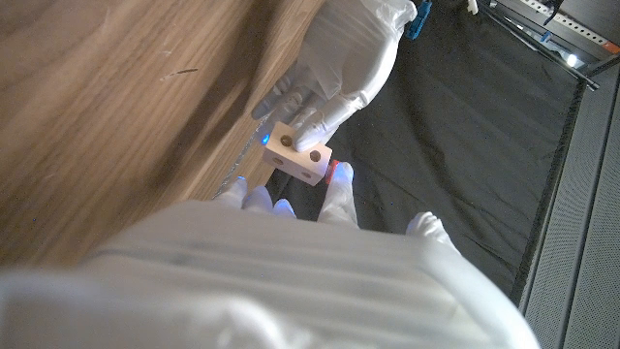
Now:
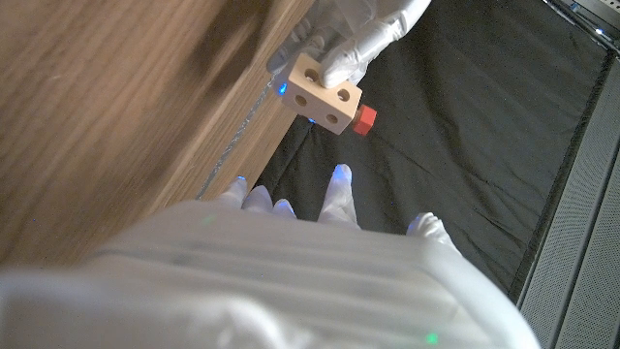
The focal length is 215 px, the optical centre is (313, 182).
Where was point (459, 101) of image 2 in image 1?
[444, 129]
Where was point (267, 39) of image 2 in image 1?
[256, 94]
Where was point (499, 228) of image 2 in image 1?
[489, 252]
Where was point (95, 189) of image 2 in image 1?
[88, 254]
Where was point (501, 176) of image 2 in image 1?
[488, 201]
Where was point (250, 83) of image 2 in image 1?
[240, 133]
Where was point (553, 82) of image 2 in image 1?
[530, 110]
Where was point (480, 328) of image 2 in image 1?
on the gripper
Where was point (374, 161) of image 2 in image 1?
[364, 189]
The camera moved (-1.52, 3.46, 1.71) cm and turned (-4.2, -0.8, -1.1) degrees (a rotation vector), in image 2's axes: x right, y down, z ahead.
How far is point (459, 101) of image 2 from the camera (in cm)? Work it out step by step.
In image 1: (444, 129)
Lens distortion: small, but non-square pixels can throw off triangulation
Depth by eye: about 71.3 cm
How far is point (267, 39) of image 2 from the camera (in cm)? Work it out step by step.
In image 1: (256, 94)
Lens distortion: small, but non-square pixels can throw off triangulation
Depth by eye: about 29.0 cm
